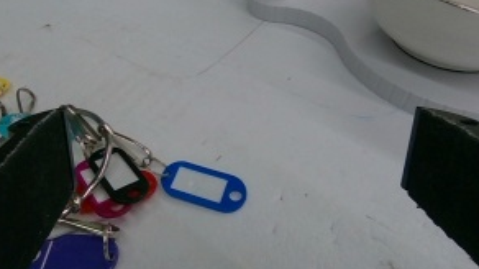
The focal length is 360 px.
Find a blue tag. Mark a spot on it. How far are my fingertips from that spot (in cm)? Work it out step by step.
Where the fingertips would meet: pixel (228, 128), depth ≈ 11.2 cm
Blue tag: pixel (199, 186), depth ≈ 19.6 cm
Ahead = object depth - fingertip depth = 19.6 - 11.2 = 8.4 cm
Right of the fingertips ≈ -0.9 cm
Down from the fingertips ≈ 3.6 cm
Total distance = √(ahead² + right² + down²) = √(8.4² + (-0.9)² + 3.6²) = 9.2 cm
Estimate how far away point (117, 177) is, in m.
0.189
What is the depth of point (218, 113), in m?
0.236
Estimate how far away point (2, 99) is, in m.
0.259
